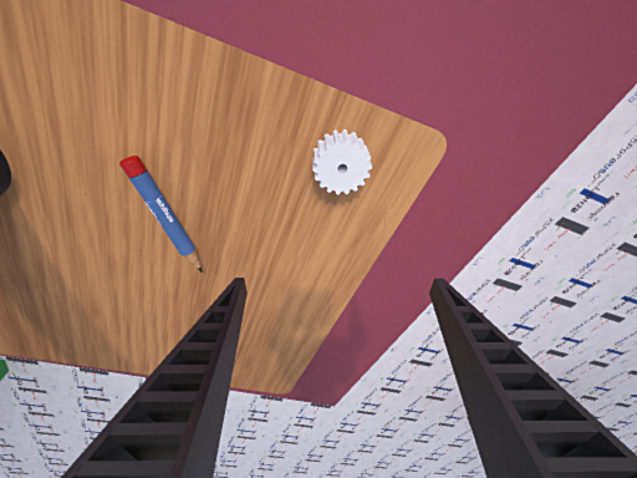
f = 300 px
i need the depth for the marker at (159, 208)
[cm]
roughly 27.4 cm
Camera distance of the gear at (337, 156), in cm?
roughly 23.9 cm
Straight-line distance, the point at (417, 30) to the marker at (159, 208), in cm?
roughly 25.2 cm
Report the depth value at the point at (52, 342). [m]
roughly 0.419 m
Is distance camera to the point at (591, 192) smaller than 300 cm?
yes
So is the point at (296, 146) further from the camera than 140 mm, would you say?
yes
